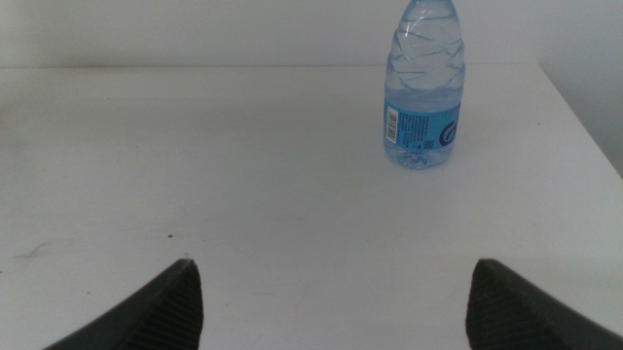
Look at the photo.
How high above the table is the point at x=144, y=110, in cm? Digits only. 0.0
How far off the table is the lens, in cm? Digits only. 24.4
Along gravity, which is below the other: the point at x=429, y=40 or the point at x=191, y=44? point at x=191, y=44
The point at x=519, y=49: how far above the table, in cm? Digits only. 1.9
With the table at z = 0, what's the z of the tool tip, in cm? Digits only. 14.8
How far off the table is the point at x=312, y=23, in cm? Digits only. 5.5
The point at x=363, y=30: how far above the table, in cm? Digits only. 4.5
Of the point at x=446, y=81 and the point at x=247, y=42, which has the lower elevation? point at x=247, y=42
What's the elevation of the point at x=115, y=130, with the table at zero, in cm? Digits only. 0.0
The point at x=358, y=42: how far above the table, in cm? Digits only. 2.8
